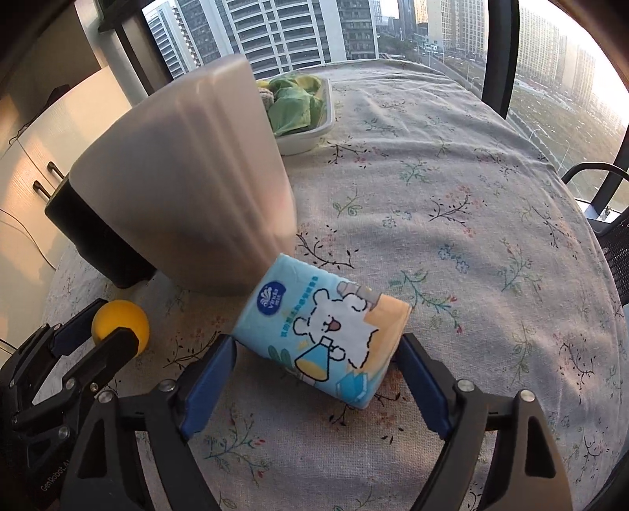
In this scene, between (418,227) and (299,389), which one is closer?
(299,389)

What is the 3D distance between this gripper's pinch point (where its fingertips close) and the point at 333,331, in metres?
0.032

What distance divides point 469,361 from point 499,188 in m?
0.154

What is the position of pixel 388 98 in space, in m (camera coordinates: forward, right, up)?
(0.263, 0.103, 0.247)

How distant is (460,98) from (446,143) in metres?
0.187

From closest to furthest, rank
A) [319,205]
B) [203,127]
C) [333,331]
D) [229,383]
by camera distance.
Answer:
1. [203,127]
2. [333,331]
3. [229,383]
4. [319,205]

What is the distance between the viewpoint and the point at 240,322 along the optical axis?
11.1cm

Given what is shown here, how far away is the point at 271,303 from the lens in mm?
112

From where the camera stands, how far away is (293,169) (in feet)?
0.670

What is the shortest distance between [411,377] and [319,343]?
43mm

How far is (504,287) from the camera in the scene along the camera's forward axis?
4.70 inches

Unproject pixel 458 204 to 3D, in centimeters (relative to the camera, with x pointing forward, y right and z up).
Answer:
(15.6, 11.0, 5.2)

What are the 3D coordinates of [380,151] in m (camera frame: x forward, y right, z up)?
(0.197, 0.060, 0.112)

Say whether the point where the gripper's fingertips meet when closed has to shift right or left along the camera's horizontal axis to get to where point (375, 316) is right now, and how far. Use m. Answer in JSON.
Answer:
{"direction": "right", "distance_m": 0.025}

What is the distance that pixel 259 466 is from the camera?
0.318 ft

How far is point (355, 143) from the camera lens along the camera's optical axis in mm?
207

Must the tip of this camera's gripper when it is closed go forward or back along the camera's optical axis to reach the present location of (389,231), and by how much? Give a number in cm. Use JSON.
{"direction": "forward", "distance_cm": 2.2}

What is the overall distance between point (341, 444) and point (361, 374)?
4.7 centimetres

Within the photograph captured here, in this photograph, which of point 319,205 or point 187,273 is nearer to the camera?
point 187,273

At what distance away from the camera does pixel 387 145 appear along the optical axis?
197 millimetres

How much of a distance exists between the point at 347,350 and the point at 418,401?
0.123ft

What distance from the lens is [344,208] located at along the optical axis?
172mm

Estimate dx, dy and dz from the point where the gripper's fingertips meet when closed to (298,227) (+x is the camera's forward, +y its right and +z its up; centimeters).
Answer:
(3.9, -1.3, 6.8)

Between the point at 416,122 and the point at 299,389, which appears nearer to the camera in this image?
the point at 299,389

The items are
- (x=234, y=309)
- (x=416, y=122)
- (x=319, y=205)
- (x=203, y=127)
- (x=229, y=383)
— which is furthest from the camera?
(x=416, y=122)

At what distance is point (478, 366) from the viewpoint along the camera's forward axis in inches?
4.05

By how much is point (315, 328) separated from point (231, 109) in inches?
3.92
